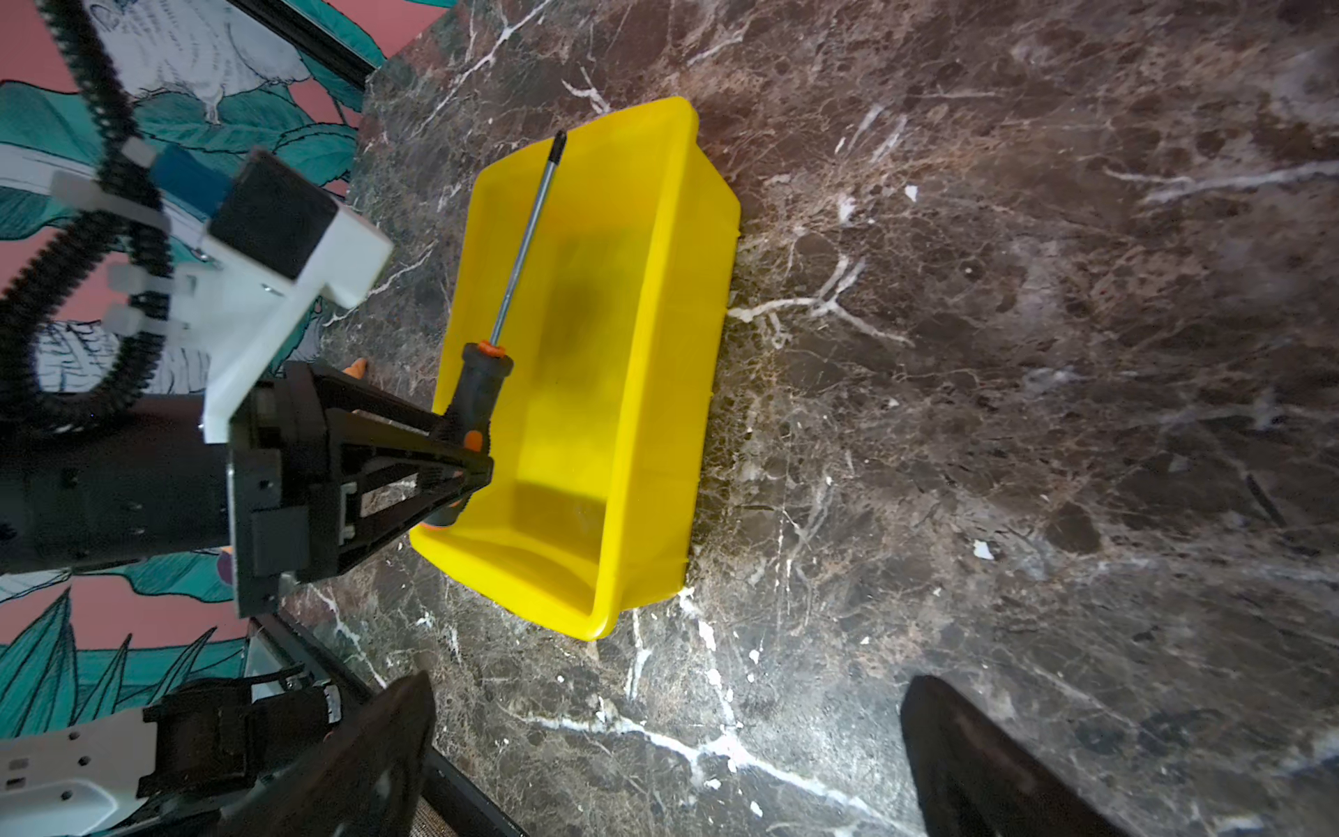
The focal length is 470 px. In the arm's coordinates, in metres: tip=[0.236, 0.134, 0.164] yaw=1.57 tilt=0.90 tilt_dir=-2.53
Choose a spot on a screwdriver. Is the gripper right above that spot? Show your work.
Screwdriver: pixel (462, 428)
Where the gripper would land: (853, 614)
Offset right in the image ≈ -0.149 m
Offset up in the image ≈ 0.081 m
Image right, in the arm's axes = (cos(yaw), sin(yaw)) = (cos(1.57), sin(1.57)) = (0.001, 1.000)
Image up, in the arm's axes = (-sin(yaw), cos(yaw)) = (-1.000, 0.001)
Move = offset right × image right + offset up × image up = -0.149 × (0.001, 1.000) + 0.081 × (-1.000, 0.001) = (-0.081, -0.149) m
New position = tip + move = (0.236, 0.134) + (-0.081, -0.149) = (0.155, -0.015) m
Length of the move = √((-0.081)² + (-0.149)²) = 0.170 m
Lined up (within 0.02 m)? 0.170 ≥ 0.02, so no
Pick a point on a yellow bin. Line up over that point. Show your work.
Yellow bin: pixel (569, 542)
Where the gripper would land: (853, 614)
Offset right in the image ≈ -0.176 m
Offset up in the image ≈ 0.032 m
Image right, in the arm's axes = (cos(yaw), sin(yaw)) = (cos(1.57), sin(1.57)) = (0.001, 1.000)
Image up, in the arm's axes = (-sin(yaw), cos(yaw)) = (-1.000, 0.001)
Move = offset right × image right + offset up × image up = -0.176 × (0.001, 1.000) + 0.032 × (-1.000, 0.001) = (-0.032, -0.176) m
New position = tip + move = (0.236, 0.134) + (-0.032, -0.176) = (0.204, -0.042) m
Length of the move = √((-0.032)² + (-0.176)²) = 0.179 m
Lined up before the move (within 0.02 m)? 0.179 ≥ 0.02, so no
